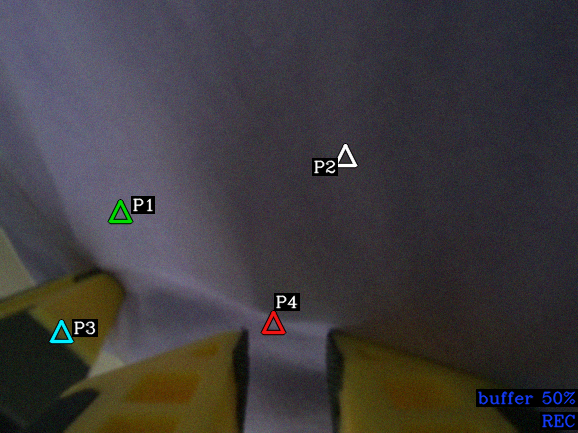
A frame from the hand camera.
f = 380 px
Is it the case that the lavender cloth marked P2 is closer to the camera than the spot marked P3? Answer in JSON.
{"answer": true}

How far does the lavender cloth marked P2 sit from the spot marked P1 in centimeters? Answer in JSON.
{"answer_cm": 11.6}

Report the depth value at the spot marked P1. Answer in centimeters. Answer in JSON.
{"answer_cm": 15.5}

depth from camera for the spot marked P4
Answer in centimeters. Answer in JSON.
{"answer_cm": 11.5}

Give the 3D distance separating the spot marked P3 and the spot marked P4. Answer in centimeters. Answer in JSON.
{"answer_cm": 10.3}

